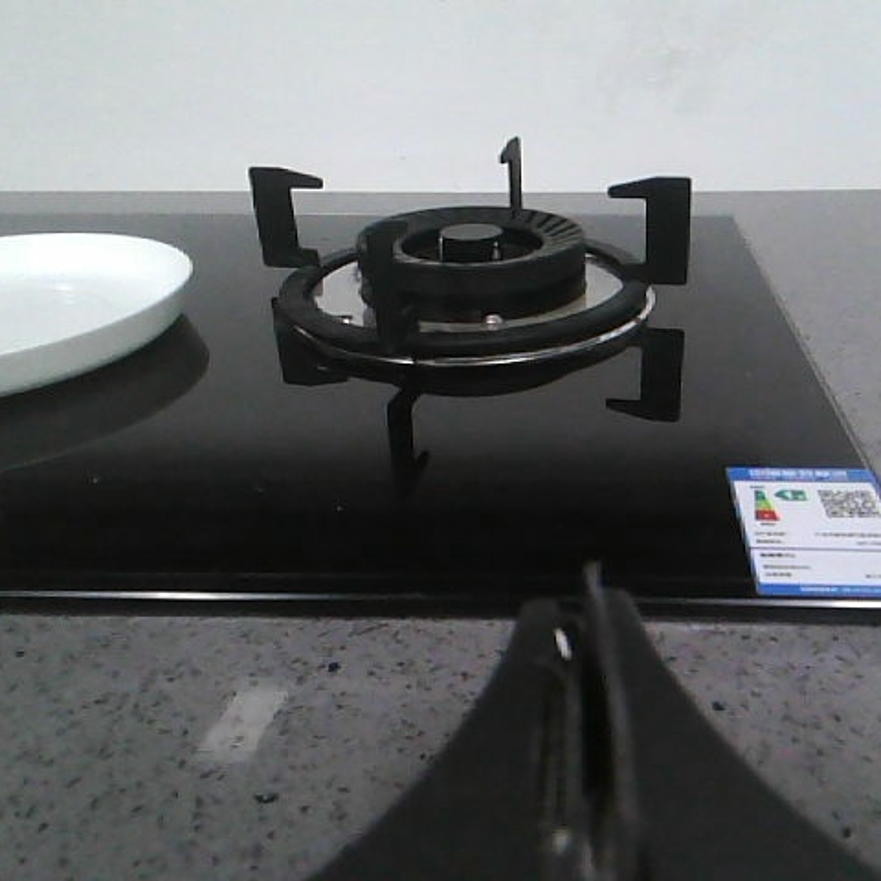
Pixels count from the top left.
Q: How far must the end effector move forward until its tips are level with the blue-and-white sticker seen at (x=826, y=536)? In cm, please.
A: About 13.3 centimetres along the axis.
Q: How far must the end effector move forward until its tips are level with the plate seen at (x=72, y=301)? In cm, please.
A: About 32.8 centimetres along the axis.
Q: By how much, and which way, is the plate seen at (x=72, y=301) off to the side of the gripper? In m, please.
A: 0.239 metres to the left, roughly.
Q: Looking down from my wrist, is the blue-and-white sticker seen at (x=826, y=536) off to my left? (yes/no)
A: No
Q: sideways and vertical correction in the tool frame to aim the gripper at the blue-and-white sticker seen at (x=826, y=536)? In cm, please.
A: Move the gripper 7.2 centimetres to the right and 5.1 centimetres down.
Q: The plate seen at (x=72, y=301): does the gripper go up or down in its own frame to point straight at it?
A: To aim directly at the plate seen at (x=72, y=301), the end effector must shift, in its own frame, down.
